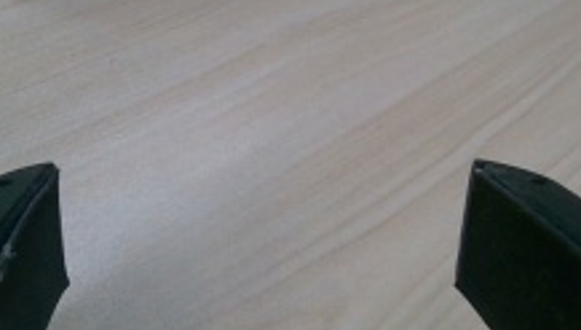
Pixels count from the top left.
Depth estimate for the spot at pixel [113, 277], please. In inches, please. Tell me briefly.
It's 5.3 inches away.
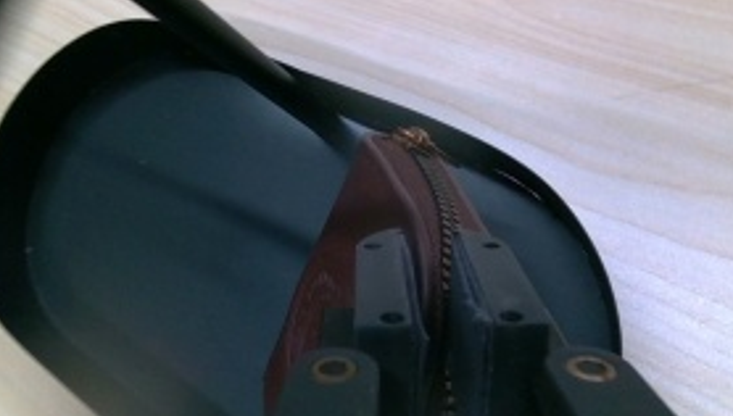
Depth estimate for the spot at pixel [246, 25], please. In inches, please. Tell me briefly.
It's 11.1 inches away.
